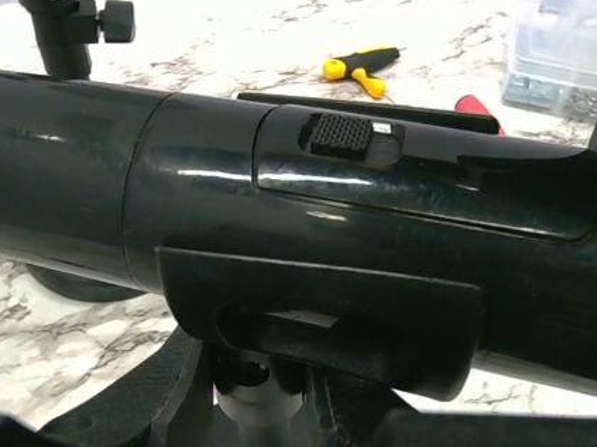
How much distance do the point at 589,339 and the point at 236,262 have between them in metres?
0.050

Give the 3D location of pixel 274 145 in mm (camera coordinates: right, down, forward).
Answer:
(-4, -11, 82)

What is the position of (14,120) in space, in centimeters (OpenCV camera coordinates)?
(-5.0, -1.8, 9.7)

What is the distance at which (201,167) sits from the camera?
0.277ft

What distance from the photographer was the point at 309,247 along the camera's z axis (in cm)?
7.9

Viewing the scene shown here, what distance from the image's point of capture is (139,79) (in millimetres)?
466

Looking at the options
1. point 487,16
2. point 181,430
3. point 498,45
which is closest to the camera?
point 181,430

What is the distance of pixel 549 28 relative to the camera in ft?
1.598

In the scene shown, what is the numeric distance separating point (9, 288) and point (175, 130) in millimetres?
281

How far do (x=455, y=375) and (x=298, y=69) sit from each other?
1.440 feet

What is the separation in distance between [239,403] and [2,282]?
28.0 cm

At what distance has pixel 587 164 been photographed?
80 millimetres

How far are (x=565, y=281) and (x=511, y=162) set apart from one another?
0.018 m

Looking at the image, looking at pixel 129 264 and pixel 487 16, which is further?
pixel 487 16

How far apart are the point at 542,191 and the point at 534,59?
0.429 meters

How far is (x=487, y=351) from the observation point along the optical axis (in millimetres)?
79

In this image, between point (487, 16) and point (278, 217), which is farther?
point (487, 16)

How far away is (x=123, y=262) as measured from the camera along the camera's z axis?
0.090 metres

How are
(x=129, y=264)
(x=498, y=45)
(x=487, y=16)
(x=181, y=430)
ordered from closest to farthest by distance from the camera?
(x=181, y=430) < (x=129, y=264) < (x=498, y=45) < (x=487, y=16)

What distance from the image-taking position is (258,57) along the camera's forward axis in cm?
49.8

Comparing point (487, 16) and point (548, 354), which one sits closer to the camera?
point (548, 354)

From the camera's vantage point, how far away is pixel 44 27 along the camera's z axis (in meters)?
0.243

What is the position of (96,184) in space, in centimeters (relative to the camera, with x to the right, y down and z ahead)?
(-3.3, -0.6, 9.0)
